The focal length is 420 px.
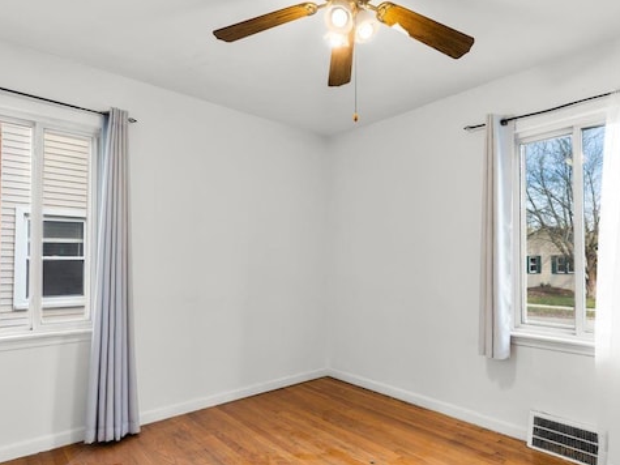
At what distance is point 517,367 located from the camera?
2.87m

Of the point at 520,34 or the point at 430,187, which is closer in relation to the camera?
the point at 520,34

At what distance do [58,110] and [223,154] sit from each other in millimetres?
1241

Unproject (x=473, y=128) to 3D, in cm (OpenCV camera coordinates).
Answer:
(130, -82, 323)

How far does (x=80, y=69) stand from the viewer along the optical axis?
3185 mm

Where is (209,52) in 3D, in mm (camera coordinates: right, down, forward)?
(-657, -1192, 2923)

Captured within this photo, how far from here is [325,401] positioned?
3.70m

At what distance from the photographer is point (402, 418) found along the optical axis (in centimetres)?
325

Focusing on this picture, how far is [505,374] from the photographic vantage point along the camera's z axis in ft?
9.62

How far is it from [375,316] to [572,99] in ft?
8.06

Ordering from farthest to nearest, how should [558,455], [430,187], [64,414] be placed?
[430,187] > [64,414] > [558,455]

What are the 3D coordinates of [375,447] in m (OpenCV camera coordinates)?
(0.45, 1.47, 2.77)

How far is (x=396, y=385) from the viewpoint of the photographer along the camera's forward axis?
3756mm

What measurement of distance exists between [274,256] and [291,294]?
1.45 ft

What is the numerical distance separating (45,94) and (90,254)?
1117 mm

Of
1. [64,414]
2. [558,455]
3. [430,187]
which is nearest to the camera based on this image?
[558,455]

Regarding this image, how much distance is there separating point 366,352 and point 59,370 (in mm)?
2526

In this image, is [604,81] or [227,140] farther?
[227,140]

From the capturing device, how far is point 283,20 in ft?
6.37

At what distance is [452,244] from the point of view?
11.0 feet

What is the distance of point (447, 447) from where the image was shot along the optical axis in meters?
2.72

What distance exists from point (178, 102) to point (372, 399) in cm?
308

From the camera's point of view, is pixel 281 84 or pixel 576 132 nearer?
pixel 576 132
